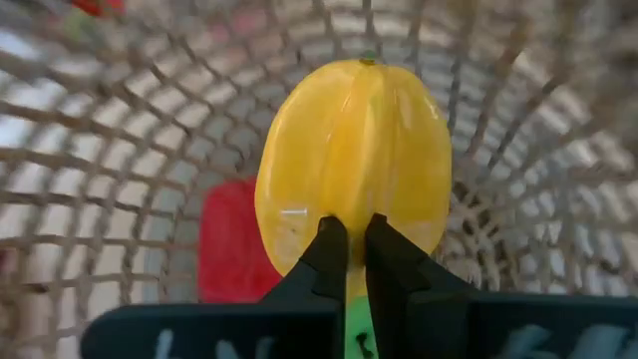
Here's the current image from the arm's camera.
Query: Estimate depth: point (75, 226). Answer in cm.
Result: That's 20.3 cm.
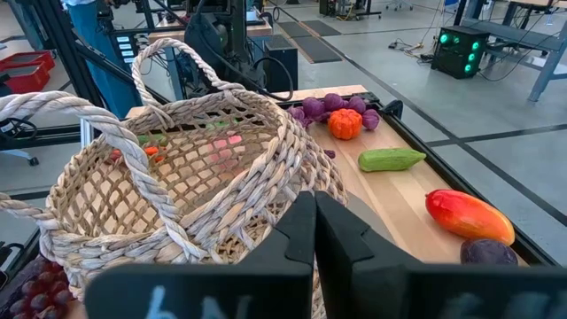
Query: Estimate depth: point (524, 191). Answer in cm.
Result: That's 172.7 cm.
